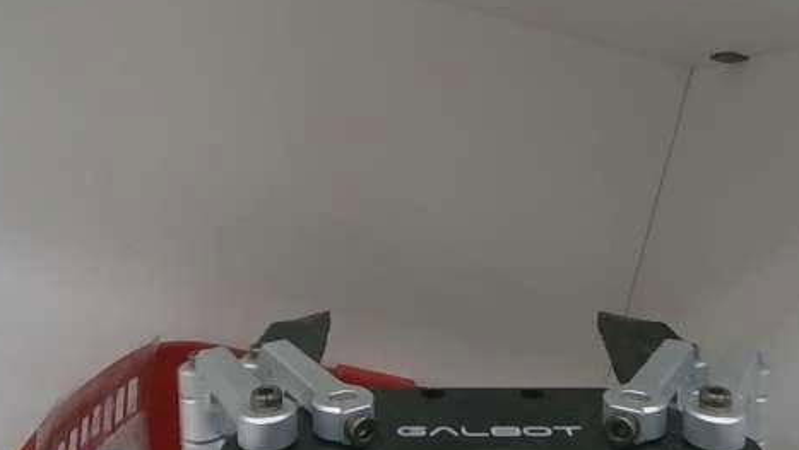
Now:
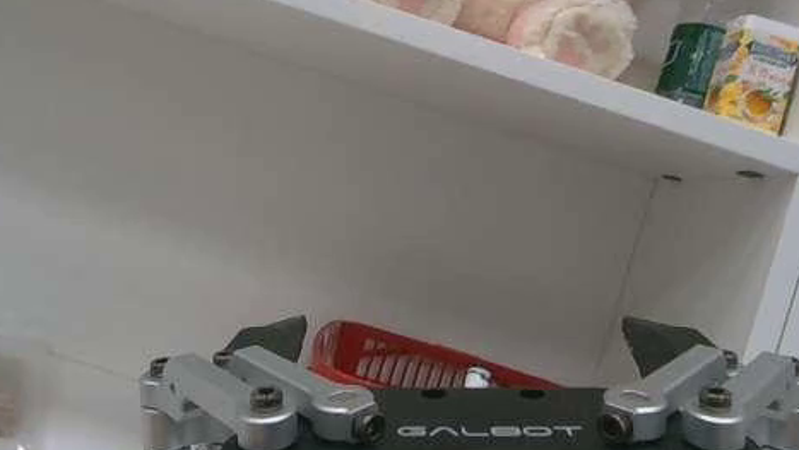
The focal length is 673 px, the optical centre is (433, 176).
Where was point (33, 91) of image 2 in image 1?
out of view
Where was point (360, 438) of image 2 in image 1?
on the gripper
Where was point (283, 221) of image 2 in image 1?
[55, 178]
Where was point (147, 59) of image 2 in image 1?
out of view
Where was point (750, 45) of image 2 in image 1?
out of view
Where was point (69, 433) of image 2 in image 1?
out of view
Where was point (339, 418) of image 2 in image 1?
moved
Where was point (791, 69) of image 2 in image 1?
out of view
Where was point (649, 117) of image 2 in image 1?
out of view
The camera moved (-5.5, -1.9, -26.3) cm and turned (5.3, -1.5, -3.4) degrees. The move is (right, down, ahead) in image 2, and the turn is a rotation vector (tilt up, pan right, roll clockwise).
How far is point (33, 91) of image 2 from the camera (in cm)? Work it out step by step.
Match in image 1: out of view, so can't triangulate
Depth by eye: about 62.2 cm
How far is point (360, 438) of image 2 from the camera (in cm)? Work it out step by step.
Match in image 1: it moves with the camera, so can't triangulate
Depth by eye: about 11.9 cm
